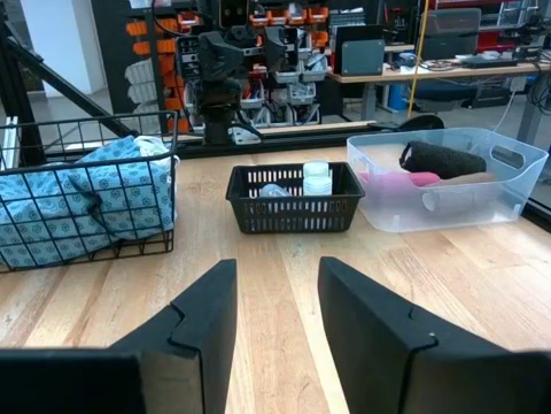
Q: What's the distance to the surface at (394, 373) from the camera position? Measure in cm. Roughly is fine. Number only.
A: 7
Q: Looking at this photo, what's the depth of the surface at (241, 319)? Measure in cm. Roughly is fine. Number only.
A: 32
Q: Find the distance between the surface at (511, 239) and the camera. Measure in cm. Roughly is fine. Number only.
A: 43
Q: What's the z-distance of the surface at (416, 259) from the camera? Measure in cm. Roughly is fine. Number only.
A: 40
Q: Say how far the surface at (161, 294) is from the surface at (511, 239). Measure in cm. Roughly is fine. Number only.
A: 38
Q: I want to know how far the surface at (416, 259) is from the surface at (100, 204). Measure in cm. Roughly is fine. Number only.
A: 33
